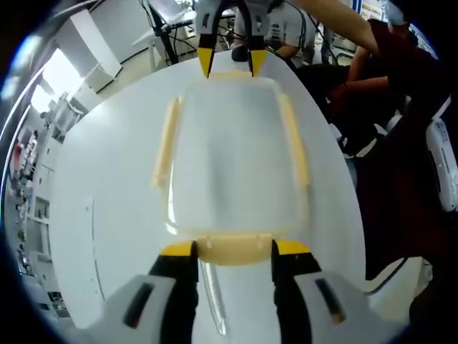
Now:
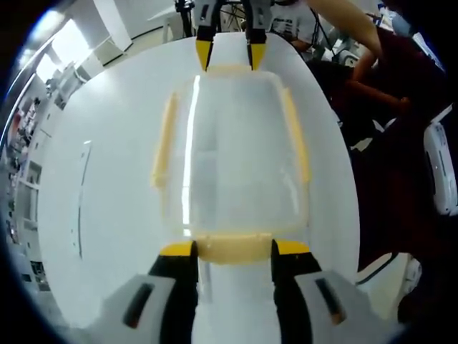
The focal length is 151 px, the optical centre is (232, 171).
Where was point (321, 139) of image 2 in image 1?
[326, 179]
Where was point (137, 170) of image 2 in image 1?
[144, 233]
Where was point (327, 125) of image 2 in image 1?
[331, 160]
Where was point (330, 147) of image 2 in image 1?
[335, 187]
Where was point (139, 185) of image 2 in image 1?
[150, 248]
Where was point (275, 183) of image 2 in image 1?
hidden
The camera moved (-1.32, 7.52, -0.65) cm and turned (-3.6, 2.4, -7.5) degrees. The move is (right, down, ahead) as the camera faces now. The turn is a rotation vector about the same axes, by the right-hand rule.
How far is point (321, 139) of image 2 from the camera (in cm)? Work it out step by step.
Match in image 1: (326, 179)
Lens distortion: too large to triangulate
Depth ≈ 22.5 cm
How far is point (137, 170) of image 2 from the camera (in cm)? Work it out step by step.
Match in image 1: (144, 233)
Lens distortion: too large to triangulate
Depth ≈ 22.3 cm
